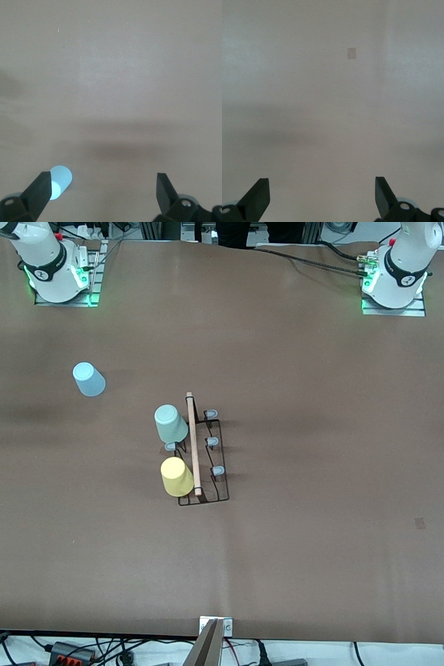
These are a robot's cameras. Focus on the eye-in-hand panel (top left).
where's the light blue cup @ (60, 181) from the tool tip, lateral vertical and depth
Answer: 14.8 cm to the left, 17.5 cm down and 32.3 cm forward
